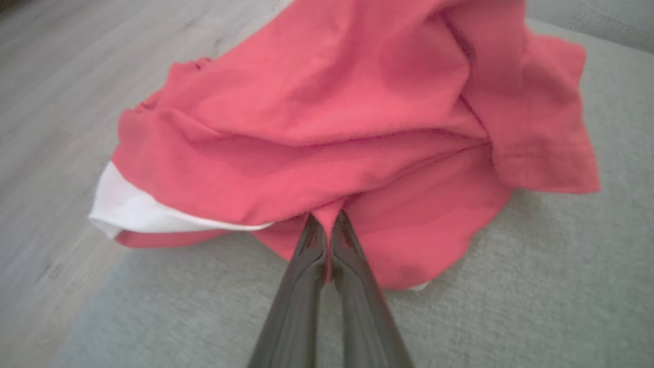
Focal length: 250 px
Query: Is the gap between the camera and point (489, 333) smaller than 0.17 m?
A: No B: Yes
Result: B
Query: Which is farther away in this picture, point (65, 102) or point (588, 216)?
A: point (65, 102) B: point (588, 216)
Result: A
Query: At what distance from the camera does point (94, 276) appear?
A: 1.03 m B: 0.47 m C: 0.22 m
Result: B
